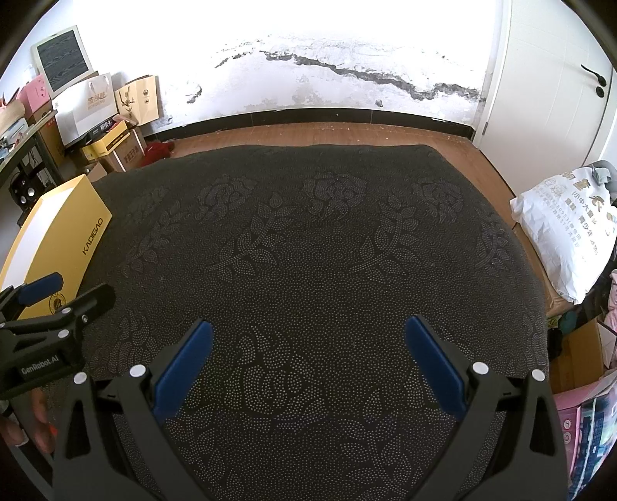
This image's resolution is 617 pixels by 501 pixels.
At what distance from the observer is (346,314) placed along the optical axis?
22.3cm

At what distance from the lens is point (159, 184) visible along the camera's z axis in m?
0.372

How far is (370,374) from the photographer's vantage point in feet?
0.614

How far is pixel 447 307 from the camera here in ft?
0.716

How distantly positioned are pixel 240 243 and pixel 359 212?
6.09 inches

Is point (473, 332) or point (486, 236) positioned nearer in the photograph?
point (473, 332)

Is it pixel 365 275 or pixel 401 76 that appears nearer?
pixel 365 275

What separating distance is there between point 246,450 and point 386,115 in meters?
1.701

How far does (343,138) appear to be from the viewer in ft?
4.207

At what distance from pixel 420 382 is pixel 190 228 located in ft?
1.083

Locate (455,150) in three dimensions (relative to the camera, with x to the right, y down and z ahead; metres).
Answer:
(0.964, -0.658, 1.245)

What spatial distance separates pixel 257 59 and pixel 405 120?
1039 millimetres

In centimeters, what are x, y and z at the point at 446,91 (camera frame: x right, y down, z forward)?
(91.1, -106.3, 112.0)

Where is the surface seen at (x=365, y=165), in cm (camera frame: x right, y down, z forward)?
(9.3, -14.0, 36.6)

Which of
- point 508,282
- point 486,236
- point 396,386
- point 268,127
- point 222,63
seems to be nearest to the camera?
point 396,386

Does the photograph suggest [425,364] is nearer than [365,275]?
Yes

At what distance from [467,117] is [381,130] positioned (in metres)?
0.712

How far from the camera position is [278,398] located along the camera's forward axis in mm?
178

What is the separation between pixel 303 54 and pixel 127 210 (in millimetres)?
1323

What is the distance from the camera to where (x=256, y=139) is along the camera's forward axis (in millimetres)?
1327

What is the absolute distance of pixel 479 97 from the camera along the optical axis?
108.1 cm

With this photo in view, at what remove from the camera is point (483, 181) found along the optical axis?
106.7cm

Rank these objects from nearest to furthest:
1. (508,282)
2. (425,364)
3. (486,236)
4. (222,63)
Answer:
(425,364) < (508,282) < (486,236) < (222,63)
